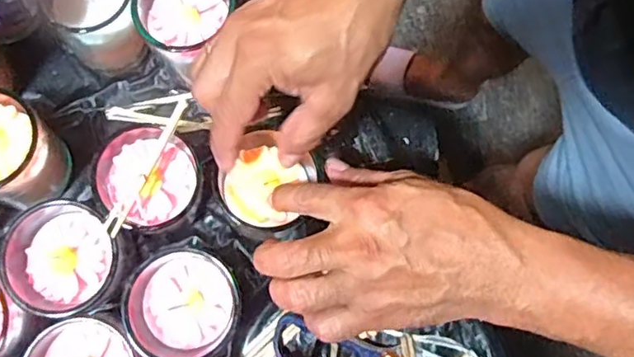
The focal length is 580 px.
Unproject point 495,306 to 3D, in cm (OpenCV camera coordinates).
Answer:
(9.7, 7.0, 33.8)

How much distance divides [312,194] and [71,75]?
25.6cm

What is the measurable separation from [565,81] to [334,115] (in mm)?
350

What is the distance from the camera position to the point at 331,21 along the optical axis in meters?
0.313

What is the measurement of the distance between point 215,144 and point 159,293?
0.119m

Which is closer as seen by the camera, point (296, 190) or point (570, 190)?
point (296, 190)

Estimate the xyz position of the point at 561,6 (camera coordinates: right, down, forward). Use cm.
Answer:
(22.8, -16.3, 56.1)

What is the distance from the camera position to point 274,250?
0.340 meters

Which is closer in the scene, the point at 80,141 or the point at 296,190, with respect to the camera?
the point at 296,190

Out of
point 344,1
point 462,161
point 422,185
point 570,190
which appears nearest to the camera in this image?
point 344,1

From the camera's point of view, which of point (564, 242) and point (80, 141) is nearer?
point (564, 242)

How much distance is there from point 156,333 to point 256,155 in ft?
0.454

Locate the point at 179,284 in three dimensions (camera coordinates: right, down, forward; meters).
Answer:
(-0.094, 0.071, 0.395)

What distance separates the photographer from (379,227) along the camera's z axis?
0.338 meters

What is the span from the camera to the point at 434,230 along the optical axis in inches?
13.34

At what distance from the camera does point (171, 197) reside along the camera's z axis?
1.305ft

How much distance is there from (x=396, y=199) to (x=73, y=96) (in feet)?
0.970

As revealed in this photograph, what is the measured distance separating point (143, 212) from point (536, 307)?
24.8 cm

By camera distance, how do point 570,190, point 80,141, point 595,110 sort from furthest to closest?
point 570,190 > point 595,110 > point 80,141

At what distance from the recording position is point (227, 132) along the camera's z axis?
34.1 centimetres

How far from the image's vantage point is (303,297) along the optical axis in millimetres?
334

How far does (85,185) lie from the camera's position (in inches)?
18.09

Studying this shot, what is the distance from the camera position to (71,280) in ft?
1.230
